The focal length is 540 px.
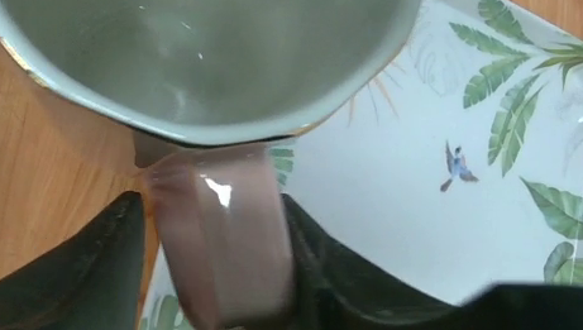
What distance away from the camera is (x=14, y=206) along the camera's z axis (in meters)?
0.227

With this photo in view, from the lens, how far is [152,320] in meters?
0.253

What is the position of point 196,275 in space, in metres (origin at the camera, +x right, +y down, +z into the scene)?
(-0.017, 0.020, 0.097)

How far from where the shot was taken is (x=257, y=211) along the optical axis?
3.79 inches

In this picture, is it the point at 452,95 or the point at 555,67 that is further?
the point at 555,67

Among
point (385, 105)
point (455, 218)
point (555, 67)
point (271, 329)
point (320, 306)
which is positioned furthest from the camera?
point (555, 67)

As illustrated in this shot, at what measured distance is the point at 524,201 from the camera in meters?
0.381

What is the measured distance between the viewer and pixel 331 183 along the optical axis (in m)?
0.305

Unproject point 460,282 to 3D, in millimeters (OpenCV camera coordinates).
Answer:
(100, 71, 350)

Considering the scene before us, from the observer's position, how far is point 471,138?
1.178 feet

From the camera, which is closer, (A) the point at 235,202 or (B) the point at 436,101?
(A) the point at 235,202

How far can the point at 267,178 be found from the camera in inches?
3.81

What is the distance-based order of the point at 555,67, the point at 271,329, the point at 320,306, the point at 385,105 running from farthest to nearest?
the point at 555,67 → the point at 385,105 → the point at 271,329 → the point at 320,306

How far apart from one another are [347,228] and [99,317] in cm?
23.1

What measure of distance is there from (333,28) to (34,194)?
17.5 centimetres

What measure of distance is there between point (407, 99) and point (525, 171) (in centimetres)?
10.6

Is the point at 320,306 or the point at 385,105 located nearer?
the point at 320,306

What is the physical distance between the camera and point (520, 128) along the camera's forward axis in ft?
1.257

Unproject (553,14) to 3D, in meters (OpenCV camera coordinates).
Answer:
(0.183, -0.107, 0.413)

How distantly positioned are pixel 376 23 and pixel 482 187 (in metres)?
0.283

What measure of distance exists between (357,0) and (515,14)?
11.64 inches

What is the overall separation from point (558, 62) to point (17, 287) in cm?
40.8

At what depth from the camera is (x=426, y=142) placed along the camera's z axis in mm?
341
